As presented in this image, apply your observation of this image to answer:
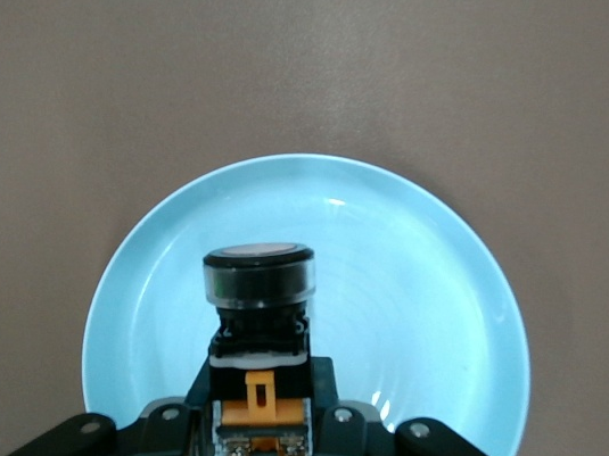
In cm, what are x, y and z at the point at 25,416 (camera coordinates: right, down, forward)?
(-13.4, 9.1, 20.7)

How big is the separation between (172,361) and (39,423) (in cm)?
7.5

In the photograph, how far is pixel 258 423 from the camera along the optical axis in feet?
0.41

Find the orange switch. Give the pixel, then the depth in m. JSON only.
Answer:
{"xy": [261, 328], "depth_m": 0.127}

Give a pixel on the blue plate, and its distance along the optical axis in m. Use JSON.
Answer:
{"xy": [419, 292], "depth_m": 0.192}

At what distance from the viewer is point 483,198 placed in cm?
19.4

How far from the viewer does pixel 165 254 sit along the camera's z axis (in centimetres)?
19.3

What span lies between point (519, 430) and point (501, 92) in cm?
14.1

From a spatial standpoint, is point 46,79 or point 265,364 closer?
point 265,364

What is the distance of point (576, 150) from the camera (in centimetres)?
19.1

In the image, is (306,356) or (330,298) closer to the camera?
(306,356)

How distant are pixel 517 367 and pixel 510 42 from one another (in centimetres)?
13.7

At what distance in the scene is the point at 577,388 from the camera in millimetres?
198

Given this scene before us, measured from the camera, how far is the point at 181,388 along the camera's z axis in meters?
0.20

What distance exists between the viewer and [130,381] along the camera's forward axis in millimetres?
197

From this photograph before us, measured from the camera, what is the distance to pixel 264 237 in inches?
7.67

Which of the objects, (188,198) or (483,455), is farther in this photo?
(188,198)

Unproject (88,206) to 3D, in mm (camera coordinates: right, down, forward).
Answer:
(-99, -10, 199)
